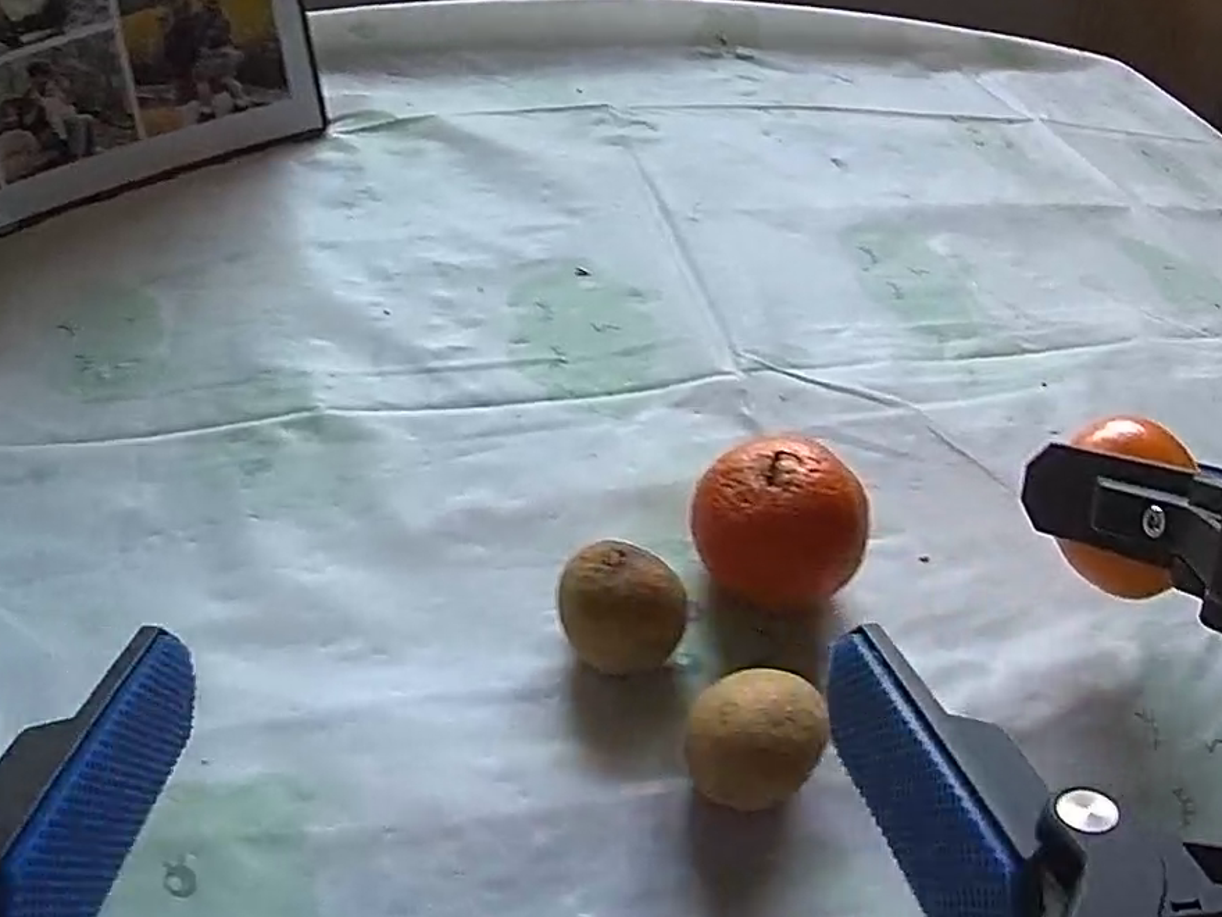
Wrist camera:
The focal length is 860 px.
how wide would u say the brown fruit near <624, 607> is roughly 2.5 cm
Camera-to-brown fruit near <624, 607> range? roughly 16.1 cm
